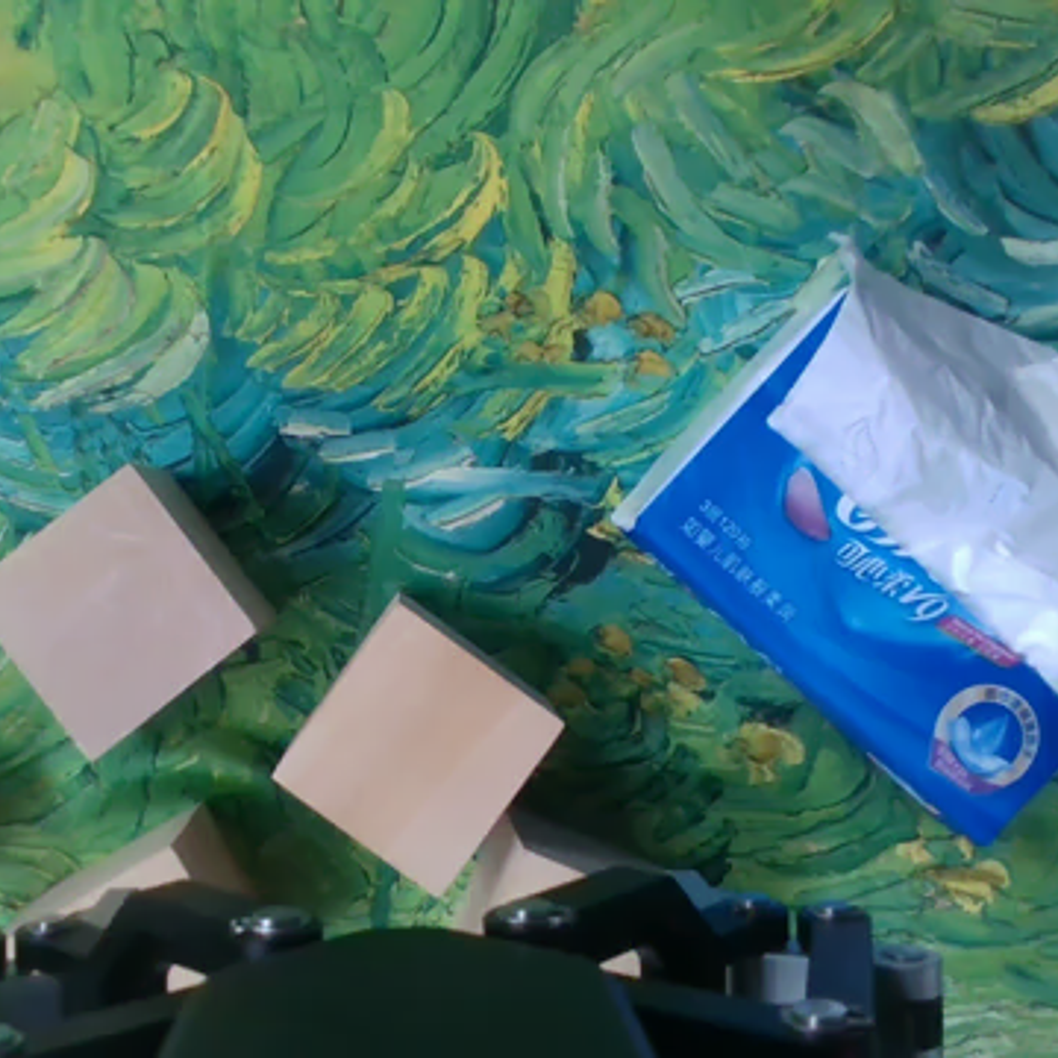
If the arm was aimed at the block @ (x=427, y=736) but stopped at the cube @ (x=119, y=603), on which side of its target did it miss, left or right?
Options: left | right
left
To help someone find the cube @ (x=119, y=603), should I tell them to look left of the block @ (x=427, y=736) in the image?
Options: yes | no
yes
